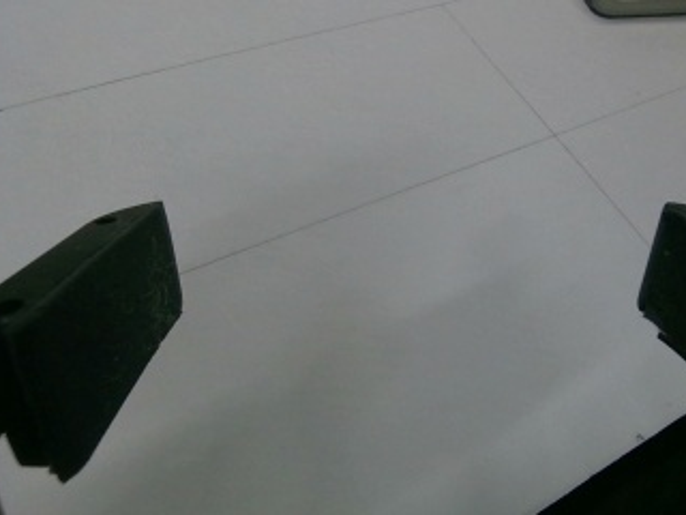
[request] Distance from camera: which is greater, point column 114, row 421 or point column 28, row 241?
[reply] point column 28, row 241
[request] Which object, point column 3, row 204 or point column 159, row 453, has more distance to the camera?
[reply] point column 3, row 204
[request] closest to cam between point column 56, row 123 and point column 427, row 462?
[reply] point column 427, row 462
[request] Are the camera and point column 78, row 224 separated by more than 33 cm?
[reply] no
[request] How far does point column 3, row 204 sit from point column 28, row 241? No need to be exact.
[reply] 2 cm
